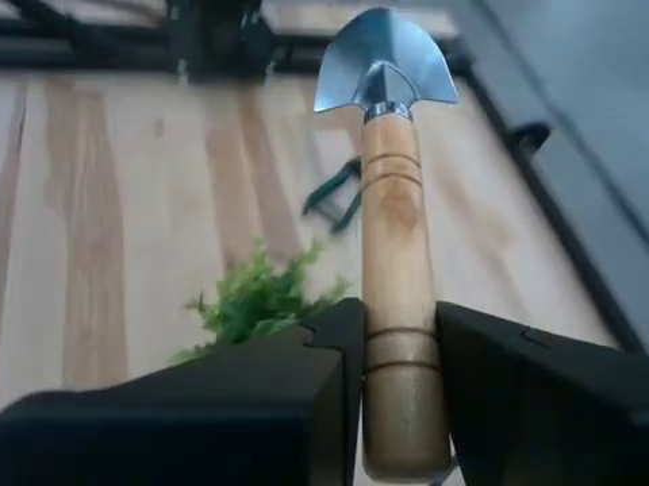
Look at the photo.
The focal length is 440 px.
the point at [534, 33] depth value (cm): 267.1
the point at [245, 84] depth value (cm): 58.2
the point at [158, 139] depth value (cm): 50.5
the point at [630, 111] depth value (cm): 240.0
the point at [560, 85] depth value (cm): 239.0
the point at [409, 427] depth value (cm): 8.1
